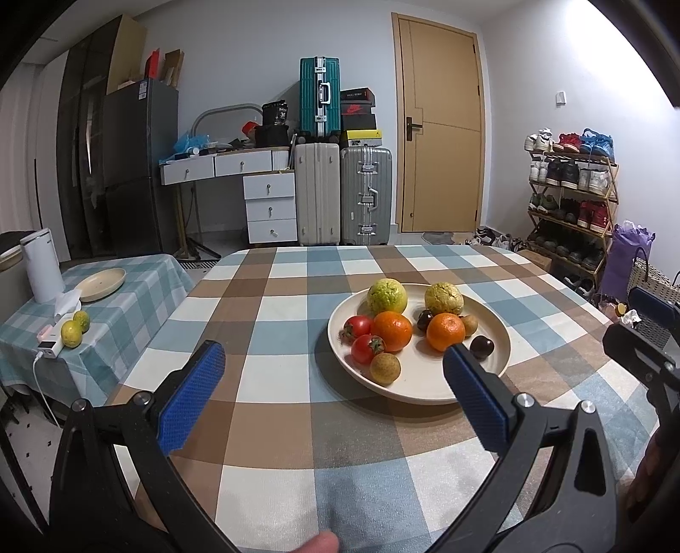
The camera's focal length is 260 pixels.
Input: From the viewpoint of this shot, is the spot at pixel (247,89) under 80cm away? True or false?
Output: False
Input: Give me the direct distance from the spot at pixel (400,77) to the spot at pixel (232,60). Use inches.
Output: Around 57.6in
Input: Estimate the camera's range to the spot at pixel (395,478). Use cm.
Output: Around 12.9cm
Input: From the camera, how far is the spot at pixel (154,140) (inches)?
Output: Around 55.0in
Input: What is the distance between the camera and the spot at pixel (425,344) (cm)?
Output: Around 25.9cm
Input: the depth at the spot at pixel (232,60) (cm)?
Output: Around 158.6cm
